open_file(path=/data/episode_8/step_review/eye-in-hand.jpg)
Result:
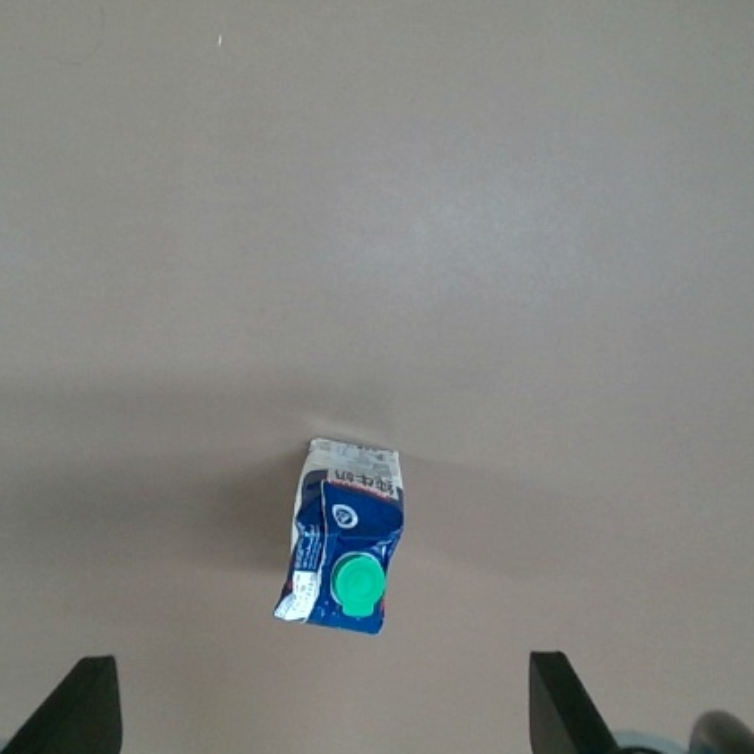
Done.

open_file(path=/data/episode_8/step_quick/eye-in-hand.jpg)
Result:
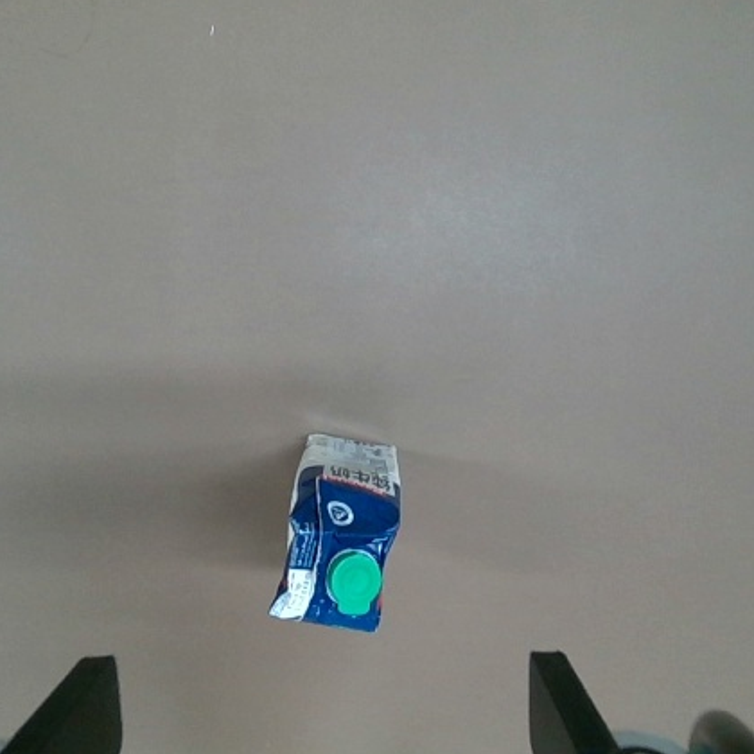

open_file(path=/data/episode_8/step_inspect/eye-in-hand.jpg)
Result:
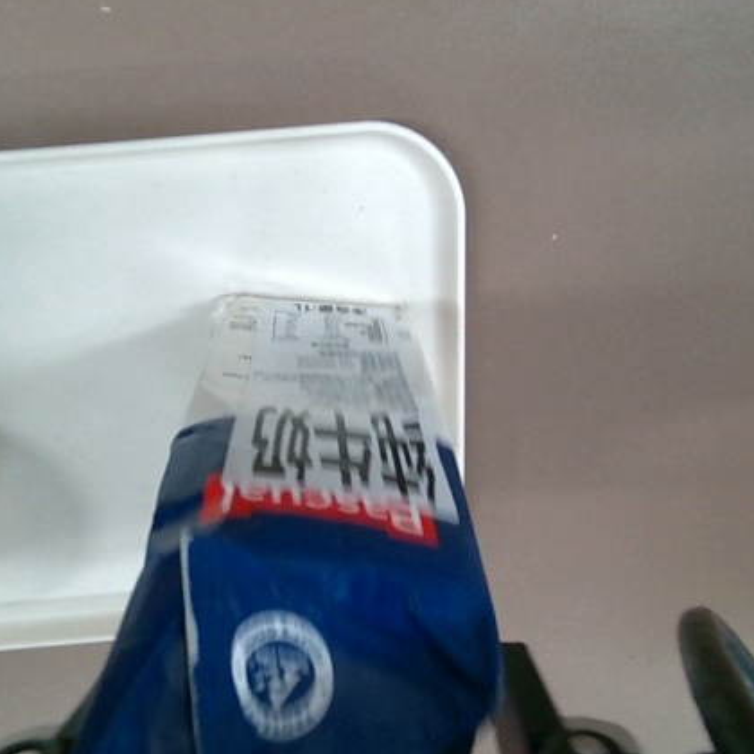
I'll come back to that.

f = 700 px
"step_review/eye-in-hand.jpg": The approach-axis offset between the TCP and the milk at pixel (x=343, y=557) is 24cm.
